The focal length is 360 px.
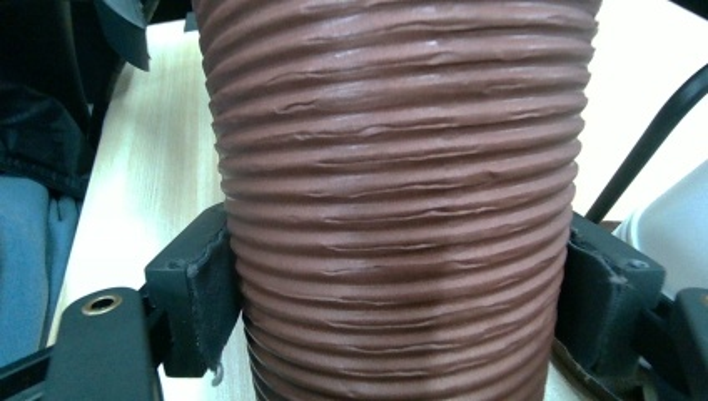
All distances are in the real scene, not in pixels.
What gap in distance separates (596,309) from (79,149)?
1.212 ft

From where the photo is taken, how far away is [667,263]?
13.9 cm

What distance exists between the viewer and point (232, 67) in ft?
0.185

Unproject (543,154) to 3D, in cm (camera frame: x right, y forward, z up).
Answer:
(2.9, 5.6, 0.7)

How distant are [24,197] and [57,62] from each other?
0.127 m

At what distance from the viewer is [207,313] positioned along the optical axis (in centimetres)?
6.8

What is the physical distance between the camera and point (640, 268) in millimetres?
63

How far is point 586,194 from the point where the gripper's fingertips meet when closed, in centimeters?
19.3

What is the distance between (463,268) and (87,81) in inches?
15.35

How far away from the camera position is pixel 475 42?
48 millimetres

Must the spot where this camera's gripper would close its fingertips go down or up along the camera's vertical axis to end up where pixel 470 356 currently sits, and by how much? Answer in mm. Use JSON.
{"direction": "down", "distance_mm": 19}

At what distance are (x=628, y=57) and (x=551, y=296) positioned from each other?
1.237 ft

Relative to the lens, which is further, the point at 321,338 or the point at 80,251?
the point at 80,251

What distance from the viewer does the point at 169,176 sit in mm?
266

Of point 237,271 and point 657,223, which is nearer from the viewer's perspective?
point 237,271

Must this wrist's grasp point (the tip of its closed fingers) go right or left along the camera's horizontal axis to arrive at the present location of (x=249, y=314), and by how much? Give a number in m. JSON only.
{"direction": "left", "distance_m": 0.029}

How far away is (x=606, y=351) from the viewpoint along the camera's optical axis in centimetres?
6.6

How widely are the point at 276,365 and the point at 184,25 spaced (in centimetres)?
45.1

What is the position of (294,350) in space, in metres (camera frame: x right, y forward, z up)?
(-0.010, 0.063, -0.026)

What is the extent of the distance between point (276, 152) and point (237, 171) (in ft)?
0.037

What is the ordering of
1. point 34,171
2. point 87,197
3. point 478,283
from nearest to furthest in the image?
point 478,283, point 87,197, point 34,171

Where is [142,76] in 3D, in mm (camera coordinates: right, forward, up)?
(-206, 352, 121)

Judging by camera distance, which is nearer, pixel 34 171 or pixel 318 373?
pixel 318 373

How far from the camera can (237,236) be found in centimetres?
6.9

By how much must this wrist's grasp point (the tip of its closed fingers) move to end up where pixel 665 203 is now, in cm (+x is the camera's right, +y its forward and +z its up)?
(11.7, 3.3, 0.5)

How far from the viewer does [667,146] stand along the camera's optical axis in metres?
0.262

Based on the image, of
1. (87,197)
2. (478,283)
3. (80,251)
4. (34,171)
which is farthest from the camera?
(34,171)
